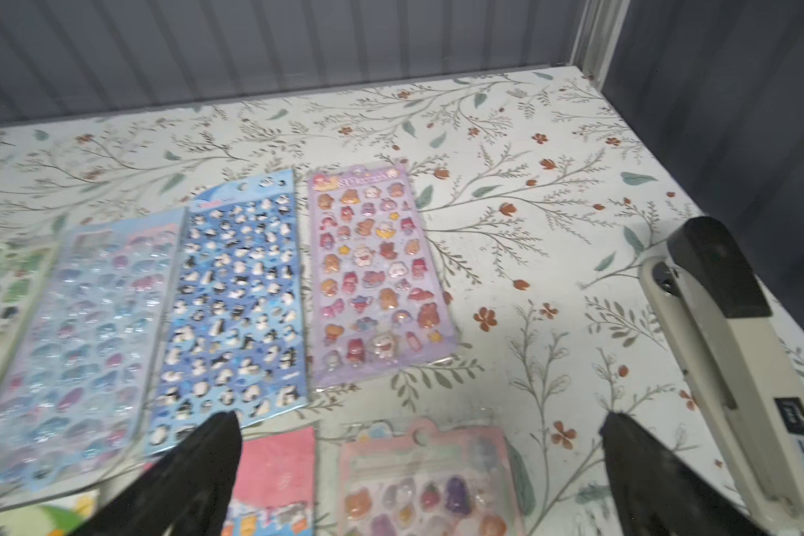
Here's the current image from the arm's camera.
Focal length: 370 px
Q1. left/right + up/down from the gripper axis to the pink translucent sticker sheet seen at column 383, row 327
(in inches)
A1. Left 1.2 inches and down 3.5 inches

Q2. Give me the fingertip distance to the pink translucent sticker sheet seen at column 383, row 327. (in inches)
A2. Approximately 6.6 inches

